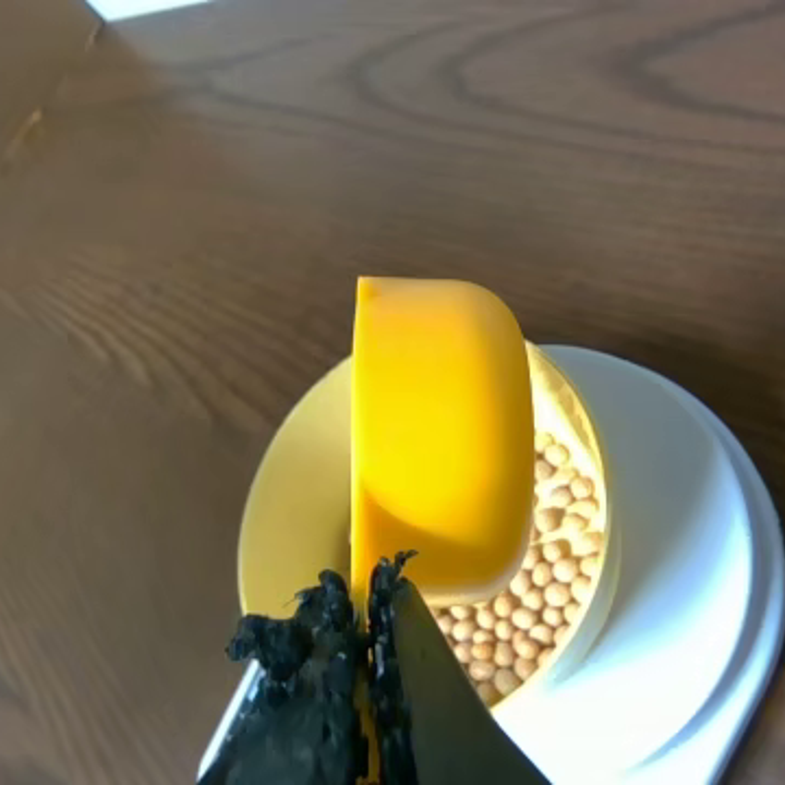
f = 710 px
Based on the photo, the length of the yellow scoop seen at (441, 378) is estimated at 55 mm.
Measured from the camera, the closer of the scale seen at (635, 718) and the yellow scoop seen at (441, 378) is the yellow scoop.
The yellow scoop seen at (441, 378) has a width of 29 mm.
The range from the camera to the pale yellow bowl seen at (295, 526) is 242 mm.
